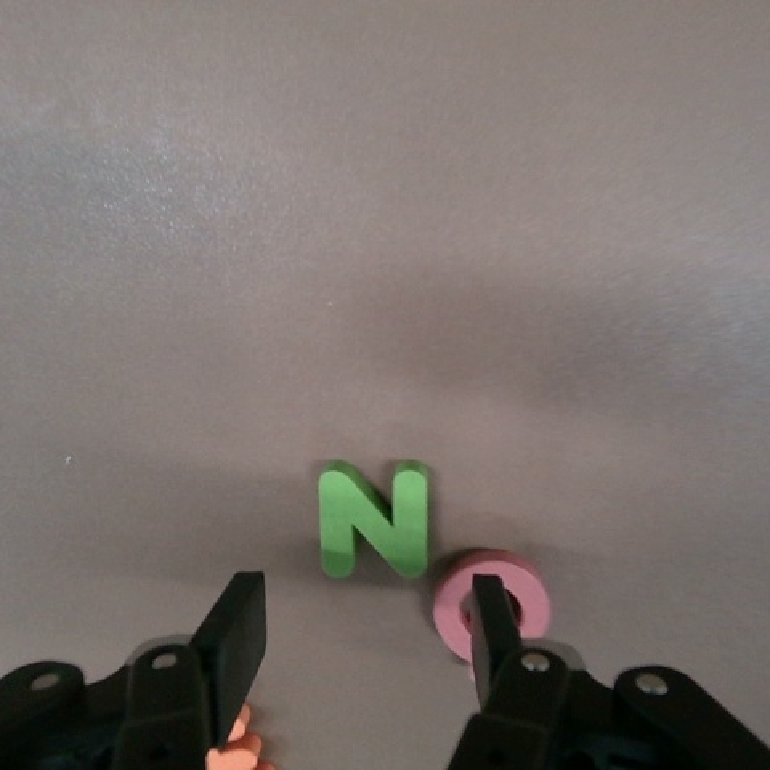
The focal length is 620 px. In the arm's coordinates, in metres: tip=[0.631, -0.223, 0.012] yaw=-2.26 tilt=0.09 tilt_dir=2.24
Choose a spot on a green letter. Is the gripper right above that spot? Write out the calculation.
Green letter: at (355, 509)
Going straight down, the gripper lands at: (371, 588)
Error right in the image ≈ -0.003 m
Error up in the image ≈ 0.029 m
Image right, in the arm's axes = (cos(yaw), sin(yaw)) = (cos(-2.26), sin(-2.26)) = (-0.636, -0.772)
Image up, in the arm's axes = (-sin(yaw), cos(yaw)) = (0.772, -0.636)
Move = error right * image right + error up * image up = -0.003 * (-0.636, -0.772) + 0.029 * (0.772, -0.636) = (0.024, -0.016) m
Target = tip + move = (0.631, -0.223) + (0.024, -0.016) = (0.655, -0.239) m
Distance to move = sqrt(0.024^2 + (-0.016)^2) = 0.029 m
Lined up (within 0.02 m)? 0.029 >= 0.02, so no
